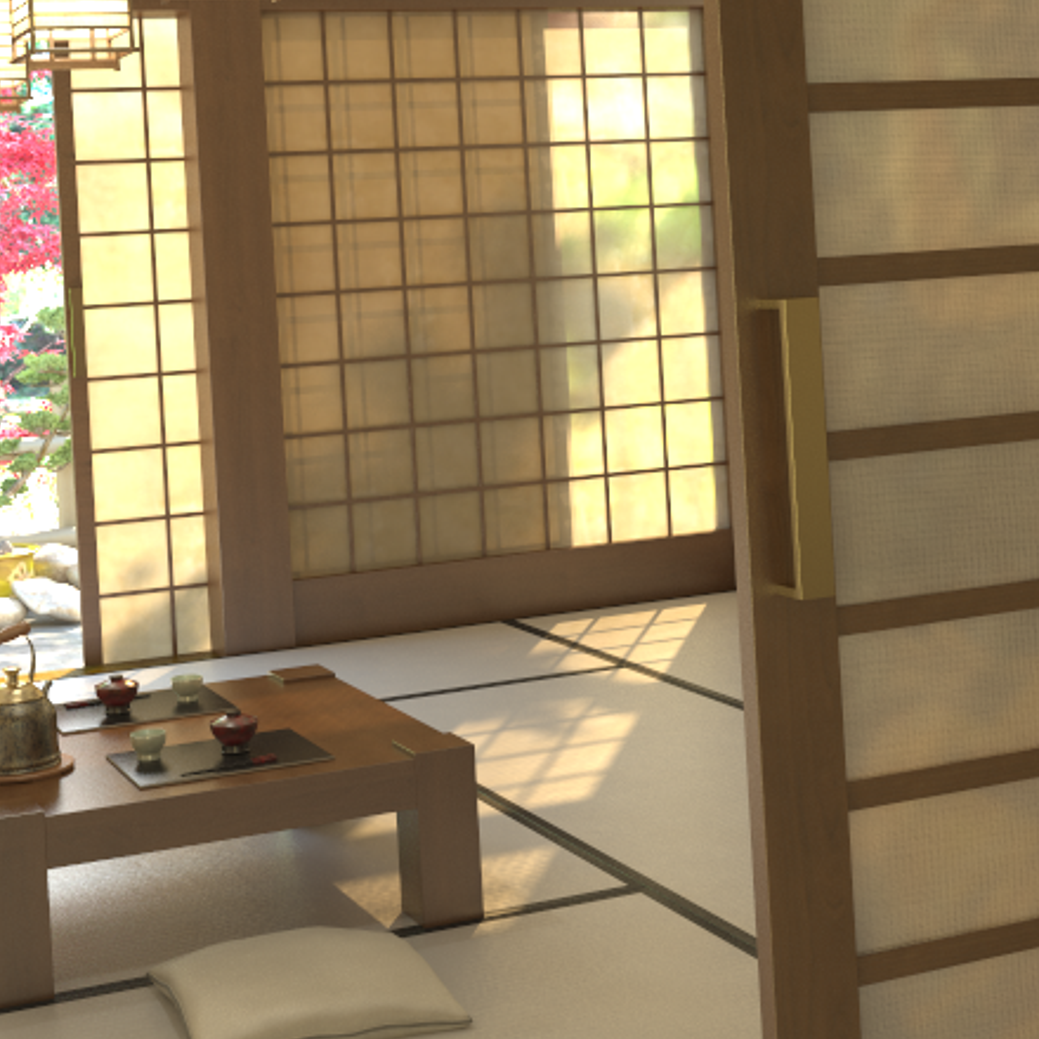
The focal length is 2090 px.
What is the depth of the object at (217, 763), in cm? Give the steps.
Edge pixels: (118, 770), (316, 744)
Actual span ≈ 40.7 cm
Apparent span = sqrt((316 - 118)^2 + (770 - 744)^2) = 200 px
Depth = focal length * actual span / apparent span = 2090 * 40.7 / 200 = 425.3 cm
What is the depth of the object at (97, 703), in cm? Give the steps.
Edge pixels: (60, 706), (140, 698)
Actual span ≈ 18.7 cm
Apparent span = sqrt((140 - 60)^2 + (706 - 698)^2) = 80 px
Depth = focal length * actual span / apparent span = 2090 * 18.7 / 80 = 488.5 cm
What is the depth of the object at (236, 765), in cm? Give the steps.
Edge pixels: (185, 774), (277, 756)
Actual span ≈ 18.6 cm
Apparent span = sqrt((277 - 185)^2 + (774 - 756)^2) = 94 px
Depth = focal length * actual span / apparent span = 2090 * 18.6 / 94 = 413.6 cm
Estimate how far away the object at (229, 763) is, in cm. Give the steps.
Edge pixels: (182, 773), (276, 755)
Actual span ≈ 18.9 cm
Apparent span = sqrt((276 - 182)^2 + (773 - 755)^2) = 96 px
Depth = focal length * actual span / apparent span = 2090 * 18.9 / 96 = 411.5 cm
